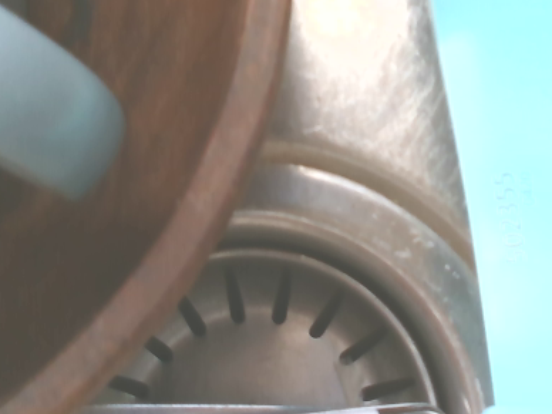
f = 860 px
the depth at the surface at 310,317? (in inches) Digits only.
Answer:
7.2
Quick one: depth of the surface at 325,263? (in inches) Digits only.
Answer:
7.0
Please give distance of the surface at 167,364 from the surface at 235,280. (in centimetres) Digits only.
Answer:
2.3
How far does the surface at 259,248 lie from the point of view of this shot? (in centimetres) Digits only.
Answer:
17.8
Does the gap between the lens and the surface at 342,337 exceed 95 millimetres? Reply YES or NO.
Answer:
YES
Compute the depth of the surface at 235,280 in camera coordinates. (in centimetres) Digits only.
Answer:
18.2
